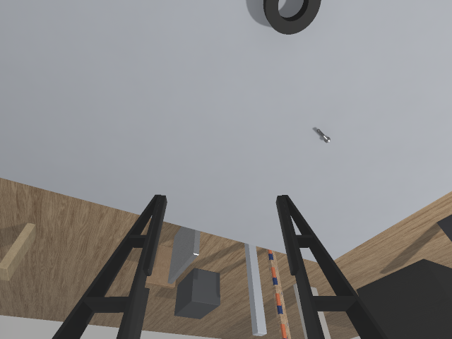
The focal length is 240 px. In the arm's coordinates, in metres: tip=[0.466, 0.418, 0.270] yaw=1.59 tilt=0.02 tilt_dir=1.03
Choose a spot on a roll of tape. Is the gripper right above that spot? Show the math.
Roll of tape: pixel (292, 21)
Going straight down, the gripper lands at: (219, 50)
Gap right in the picture ≈ 0.082 m
Gap up in the picture ≈ 0.036 m
Picture right, in the arm's axes = (cos(yaw), sin(yaw)) = (cos(1.59), sin(1.59)) = (-0.019, 1.000)
Picture up, in the arm's axes = (-sin(yaw), cos(yaw)) = (-1.000, -0.019)
Move = gap right × picture right + gap up × picture up = 0.082 × (-0.019, 1.000) + 0.036 × (-1.000, -0.019) = (-0.038, 0.081) m
Goal = tip + move = (0.466, 0.418) + (-0.038, 0.081) = (0.428, 0.499) m
Length of the move = √((-0.038)² + 0.081²) = 0.089 m
Lined up (within 0.02 m)? 0.089 ≥ 0.02, so no
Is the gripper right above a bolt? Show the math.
Bolt: pixel (323, 136)
Going straight down, the gripper lands at: (219, 50)
Gap right in the picture ≈ 0.168 m
Gap up in the picture ≈ -0.126 m
Picture right, in the arm's axes = (cos(yaw), sin(yaw)) = (cos(1.59), sin(1.59)) = (-0.019, 1.000)
Picture up, in the arm's axes = (-sin(yaw), cos(yaw)) = (-1.000, -0.019)
Move = gap right × picture right + gap up × picture up = 0.168 × (-0.019, 1.000) + (-0.126) × (-1.000, -0.019) = (0.123, 0.170) m
Goal = tip + move = (0.466, 0.418) + (0.123, 0.170) = (0.589, 0.588) m
Length of the move = √(0.123² + 0.170²) = 0.210 m
Lined up (within 0.02 m)? 0.210 ≥ 0.02, so no
